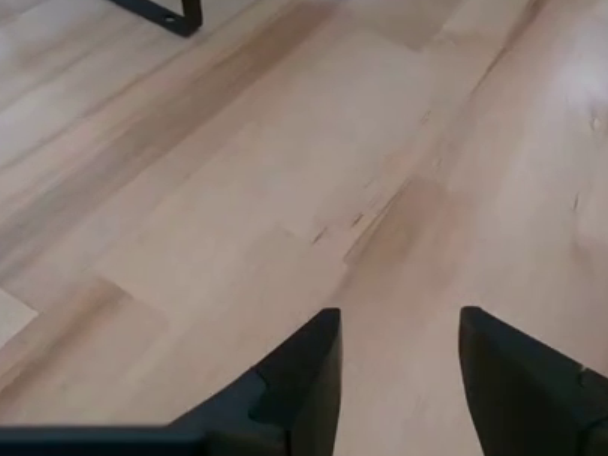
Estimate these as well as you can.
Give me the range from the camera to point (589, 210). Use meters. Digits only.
0.259
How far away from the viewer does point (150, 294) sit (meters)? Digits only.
0.212
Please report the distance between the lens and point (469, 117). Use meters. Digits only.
0.296
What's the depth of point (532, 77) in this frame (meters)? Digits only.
0.328
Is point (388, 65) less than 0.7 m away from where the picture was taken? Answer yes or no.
yes
